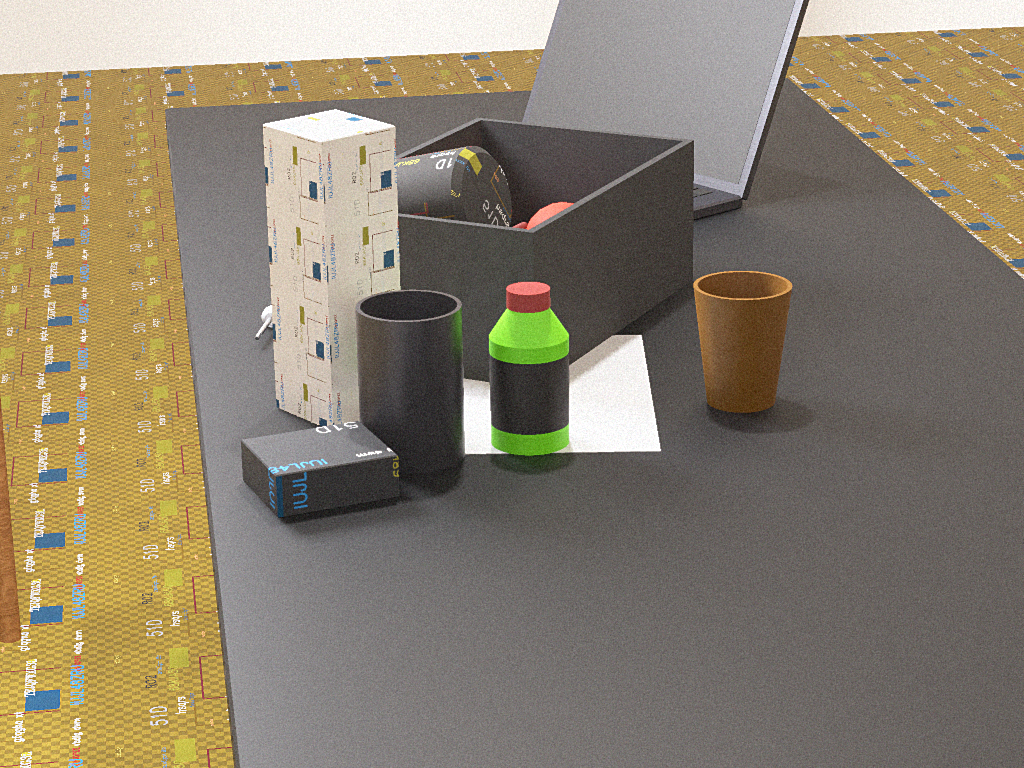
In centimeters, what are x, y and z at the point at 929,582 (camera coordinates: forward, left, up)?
(154.4, -25.3, -12.0)

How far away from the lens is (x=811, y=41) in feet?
21.226

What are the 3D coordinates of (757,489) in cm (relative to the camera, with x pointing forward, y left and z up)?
(169.0, -16.3, -7.0)

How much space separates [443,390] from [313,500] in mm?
122

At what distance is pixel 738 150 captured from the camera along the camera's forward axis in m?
2.351

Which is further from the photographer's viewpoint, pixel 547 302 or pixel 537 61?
pixel 537 61

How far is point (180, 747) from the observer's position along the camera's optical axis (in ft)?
9.484

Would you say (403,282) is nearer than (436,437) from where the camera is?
No

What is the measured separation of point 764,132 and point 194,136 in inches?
24.99

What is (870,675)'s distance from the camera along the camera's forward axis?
56.11 inches

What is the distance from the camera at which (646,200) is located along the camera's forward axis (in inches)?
79.63

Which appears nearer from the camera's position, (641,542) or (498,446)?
(641,542)

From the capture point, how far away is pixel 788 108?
271.4 centimetres

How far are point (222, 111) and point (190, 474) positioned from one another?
1.053 metres

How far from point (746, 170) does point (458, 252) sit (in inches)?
21.21

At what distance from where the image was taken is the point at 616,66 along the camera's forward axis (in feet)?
8.149

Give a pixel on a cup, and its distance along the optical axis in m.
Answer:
(742,337), 1.804 m

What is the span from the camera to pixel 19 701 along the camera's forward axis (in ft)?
9.865
